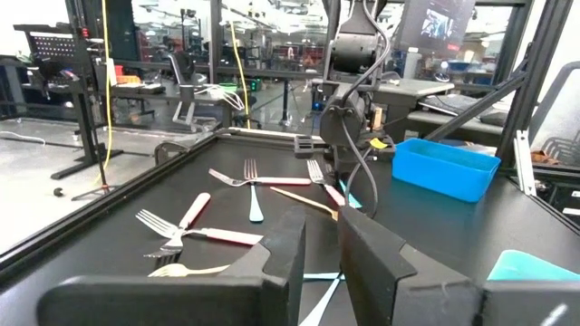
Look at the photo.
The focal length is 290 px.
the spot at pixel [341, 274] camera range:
13.4 inches.
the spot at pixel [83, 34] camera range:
69.5 inches.
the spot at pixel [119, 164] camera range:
110.9 inches.
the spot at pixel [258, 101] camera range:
134.0 inches.
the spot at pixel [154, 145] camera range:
133.3 inches.
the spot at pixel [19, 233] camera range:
67.9 inches.
